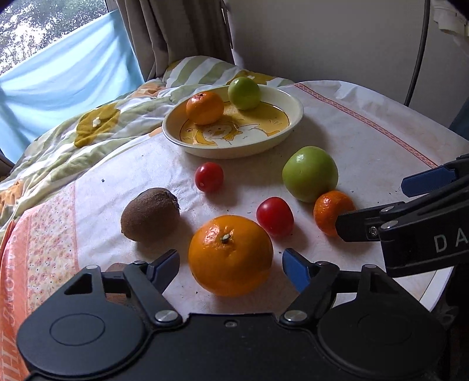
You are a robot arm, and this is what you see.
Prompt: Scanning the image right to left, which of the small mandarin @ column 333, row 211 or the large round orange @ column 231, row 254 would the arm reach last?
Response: the large round orange

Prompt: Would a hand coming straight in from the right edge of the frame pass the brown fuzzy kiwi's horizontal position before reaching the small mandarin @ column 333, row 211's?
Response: no

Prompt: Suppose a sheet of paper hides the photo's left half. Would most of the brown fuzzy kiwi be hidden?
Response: yes

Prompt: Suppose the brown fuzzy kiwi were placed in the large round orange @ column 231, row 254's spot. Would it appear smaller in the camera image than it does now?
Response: no

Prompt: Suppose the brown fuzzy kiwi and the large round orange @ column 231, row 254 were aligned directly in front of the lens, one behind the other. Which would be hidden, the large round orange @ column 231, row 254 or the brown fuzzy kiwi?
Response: the brown fuzzy kiwi

